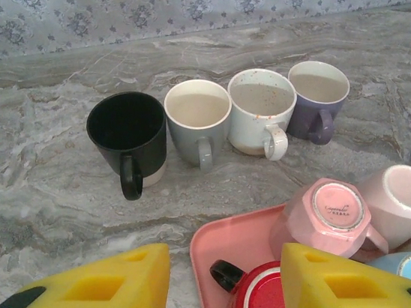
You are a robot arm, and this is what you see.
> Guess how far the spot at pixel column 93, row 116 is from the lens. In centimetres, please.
Roughly 34.2 cm.
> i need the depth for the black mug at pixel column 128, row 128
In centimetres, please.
Approximately 38.3 cm.
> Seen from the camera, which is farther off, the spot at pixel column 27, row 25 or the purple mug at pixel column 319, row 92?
The spot at pixel column 27, row 25 is deeper.
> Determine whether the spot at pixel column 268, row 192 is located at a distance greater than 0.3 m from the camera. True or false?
True
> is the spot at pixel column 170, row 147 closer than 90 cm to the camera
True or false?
True
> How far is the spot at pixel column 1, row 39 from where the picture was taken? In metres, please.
The depth is 0.554 m.
